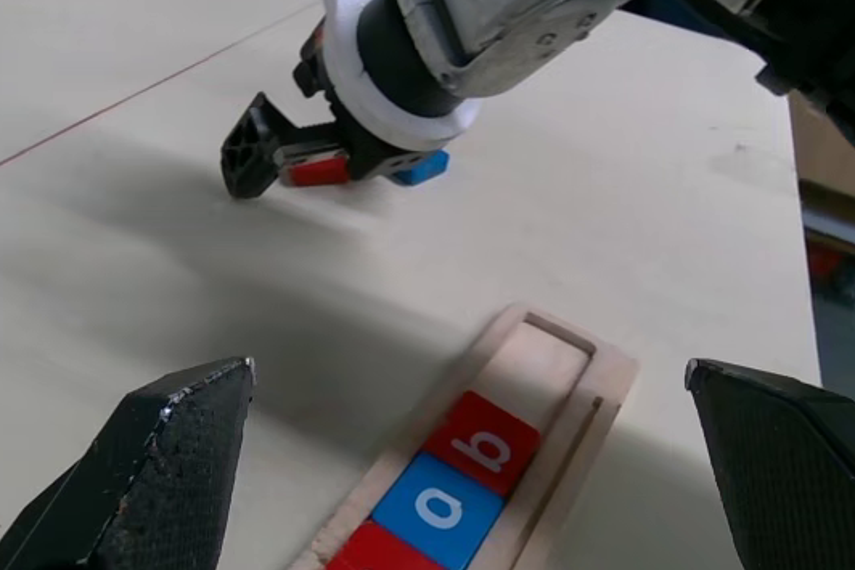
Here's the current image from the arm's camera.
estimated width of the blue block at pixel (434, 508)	34 mm
